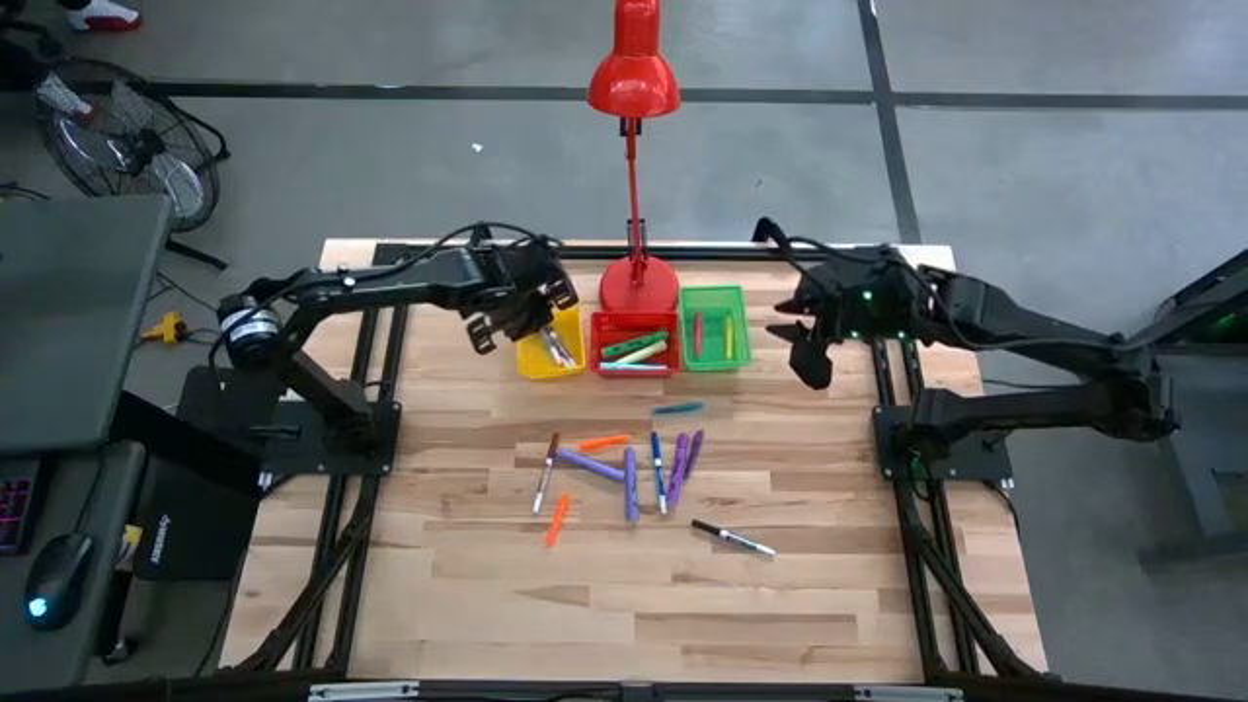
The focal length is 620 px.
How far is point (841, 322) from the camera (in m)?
0.76
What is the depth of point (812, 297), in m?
0.74
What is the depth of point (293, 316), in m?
0.67
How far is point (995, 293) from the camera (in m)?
0.68
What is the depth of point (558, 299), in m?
0.94
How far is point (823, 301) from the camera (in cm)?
73.4
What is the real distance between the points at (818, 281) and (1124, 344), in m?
0.33
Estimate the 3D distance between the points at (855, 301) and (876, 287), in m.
0.09
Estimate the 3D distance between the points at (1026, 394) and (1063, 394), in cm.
4.4
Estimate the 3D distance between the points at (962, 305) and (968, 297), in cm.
1.2
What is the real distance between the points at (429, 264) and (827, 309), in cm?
48.6
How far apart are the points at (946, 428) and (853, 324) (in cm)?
26.3
